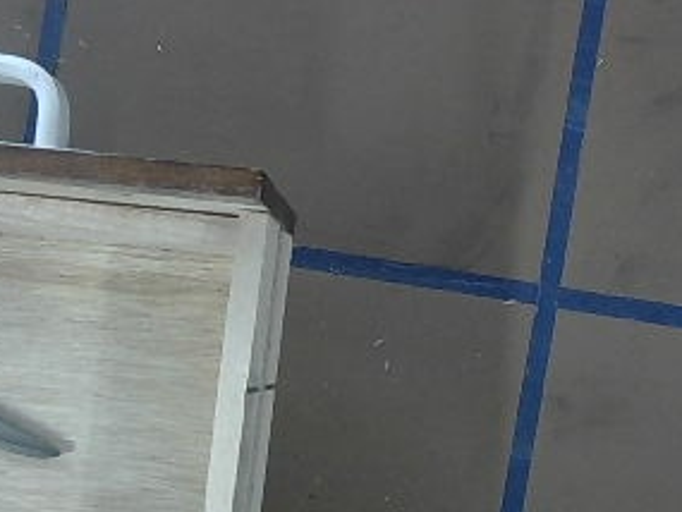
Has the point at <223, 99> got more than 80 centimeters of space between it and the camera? no
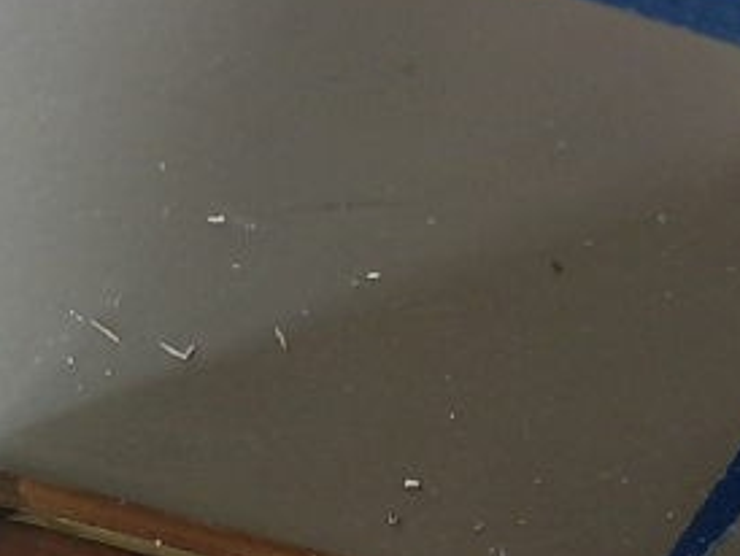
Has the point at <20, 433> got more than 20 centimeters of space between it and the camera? yes
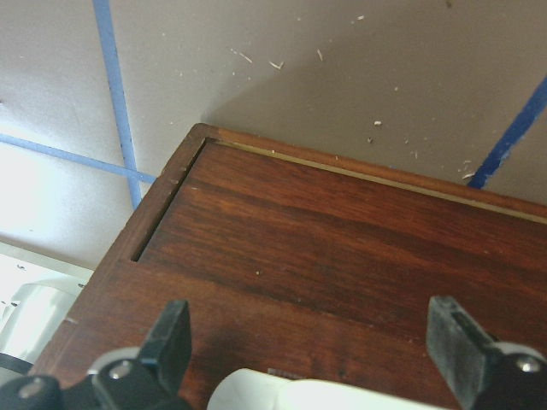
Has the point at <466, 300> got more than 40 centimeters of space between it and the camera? no
